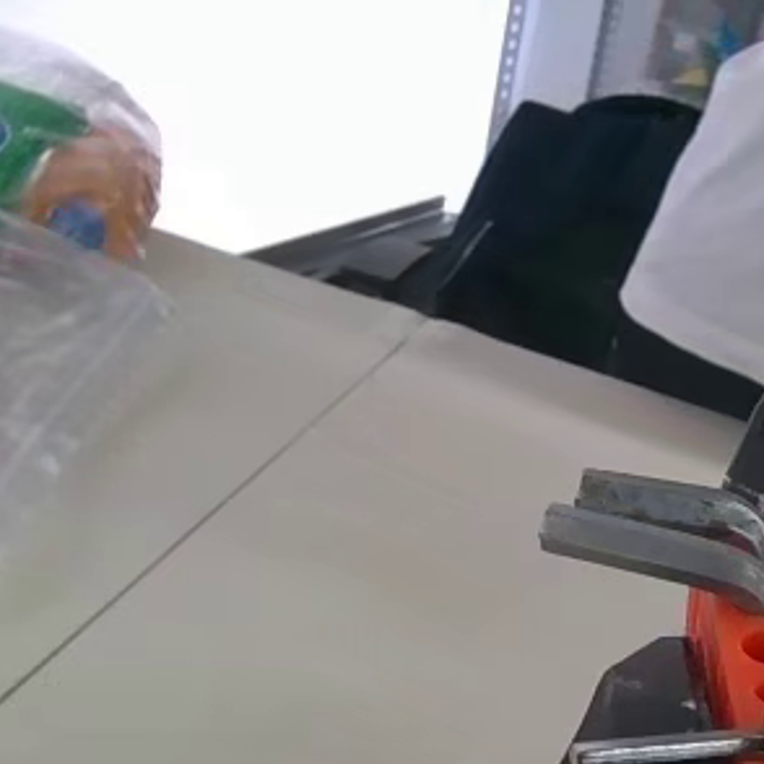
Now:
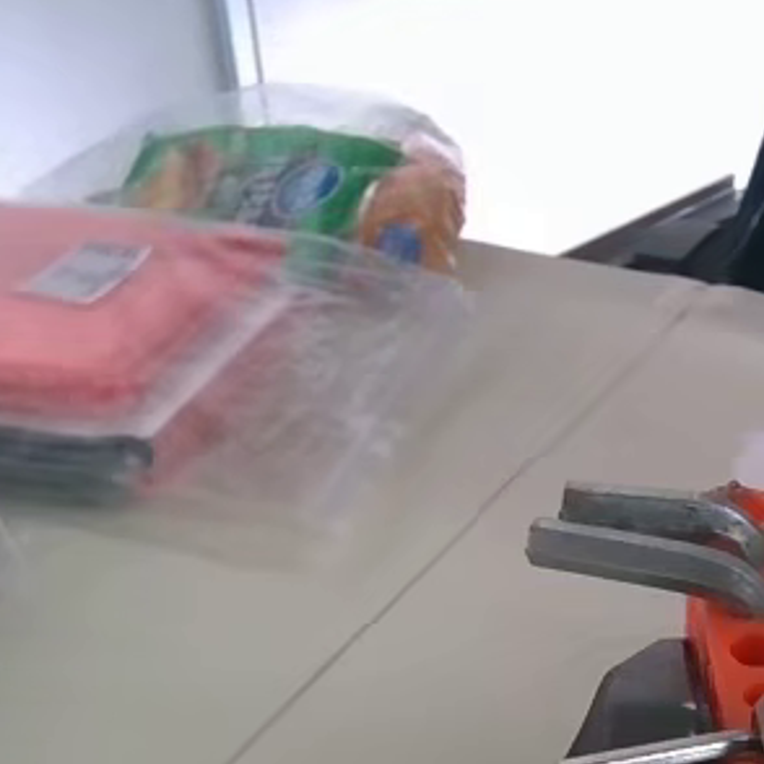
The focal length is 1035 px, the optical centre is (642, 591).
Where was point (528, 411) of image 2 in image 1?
[229, 437]
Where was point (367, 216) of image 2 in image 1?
[39, 188]
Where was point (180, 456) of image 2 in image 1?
out of view
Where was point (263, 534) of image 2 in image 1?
out of view
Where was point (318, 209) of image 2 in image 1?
out of view
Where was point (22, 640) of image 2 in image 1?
out of view
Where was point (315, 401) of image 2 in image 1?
out of view
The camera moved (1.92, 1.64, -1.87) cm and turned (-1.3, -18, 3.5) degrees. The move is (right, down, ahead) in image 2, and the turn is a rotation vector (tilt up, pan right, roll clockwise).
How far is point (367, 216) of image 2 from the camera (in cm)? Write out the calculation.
Match in image 1: (39, 188)
Lens distortion: too large to triangulate
Depth by eye: about 63.6 cm
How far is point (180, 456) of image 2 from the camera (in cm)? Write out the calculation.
Match in image 1: out of view, so can't triangulate
Depth by eye: about 43.9 cm
